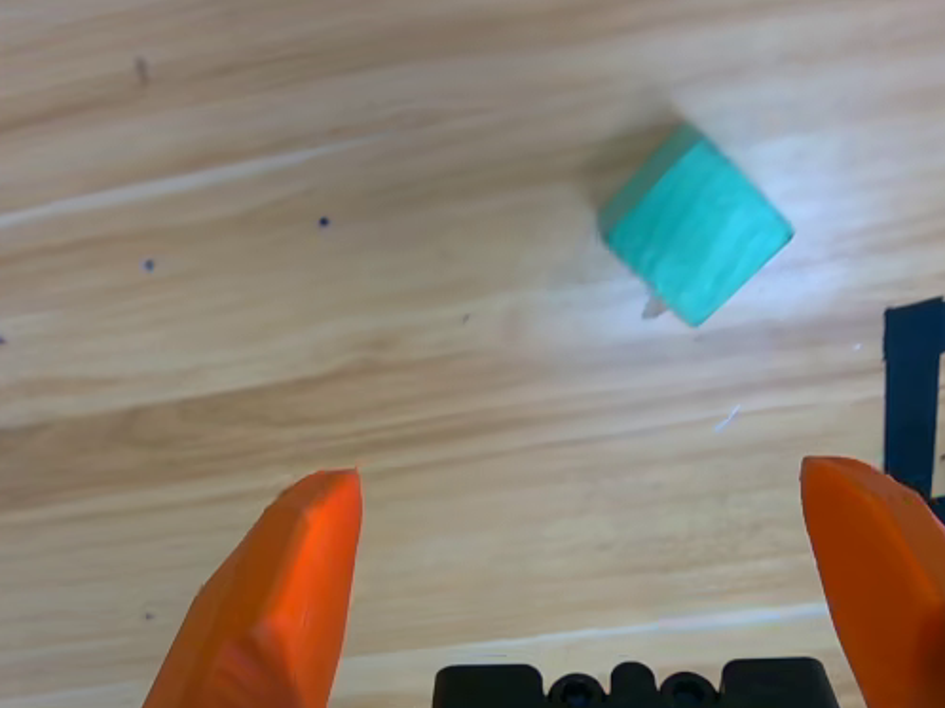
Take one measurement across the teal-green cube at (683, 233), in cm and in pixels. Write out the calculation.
Actual span ≈ 4.0 cm
Edges: (639, 276), (744, 175)
Apparent span = √((744 - 639)² + (276 - 175)²) = 146 px
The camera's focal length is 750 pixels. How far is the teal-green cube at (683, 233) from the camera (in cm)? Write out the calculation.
Distance from the camera = focal length × actual span / apparent span = 750 × 4.0 / 146 = 20.5 cm
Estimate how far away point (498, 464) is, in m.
0.298
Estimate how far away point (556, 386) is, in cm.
28.2
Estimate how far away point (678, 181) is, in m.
0.207
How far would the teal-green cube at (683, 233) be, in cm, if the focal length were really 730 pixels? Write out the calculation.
Distance from the camera = focal length × actual span / apparent span = 730 × 4.0 / 146 = 20.0 cm
